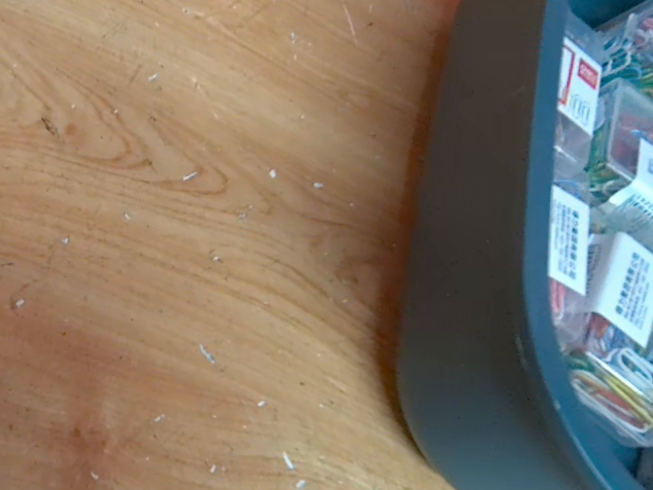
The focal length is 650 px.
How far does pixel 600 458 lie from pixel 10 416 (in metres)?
0.141

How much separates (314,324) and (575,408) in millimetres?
80

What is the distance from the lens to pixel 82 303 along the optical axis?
18.4 cm

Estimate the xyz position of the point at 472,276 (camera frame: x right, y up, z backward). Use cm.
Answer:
(3.6, -0.9, -20.4)

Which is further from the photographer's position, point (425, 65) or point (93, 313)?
point (425, 65)

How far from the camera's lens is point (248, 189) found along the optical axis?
0.233 m

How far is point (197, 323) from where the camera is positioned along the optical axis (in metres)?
0.204

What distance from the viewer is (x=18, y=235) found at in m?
0.179

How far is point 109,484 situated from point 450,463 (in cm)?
10.2

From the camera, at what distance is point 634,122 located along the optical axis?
31.7 cm

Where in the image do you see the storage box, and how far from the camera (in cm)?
[486, 306], 19.3 cm

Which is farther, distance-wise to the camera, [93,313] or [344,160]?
[344,160]

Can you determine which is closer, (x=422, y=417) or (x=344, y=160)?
(x=422, y=417)

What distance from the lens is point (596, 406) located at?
269mm

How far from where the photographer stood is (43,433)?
0.538ft

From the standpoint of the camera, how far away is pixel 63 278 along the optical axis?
0.183 m

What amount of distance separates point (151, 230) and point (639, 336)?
0.555ft

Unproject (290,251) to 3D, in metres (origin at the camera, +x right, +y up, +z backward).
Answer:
(-0.014, -0.002, -0.234)
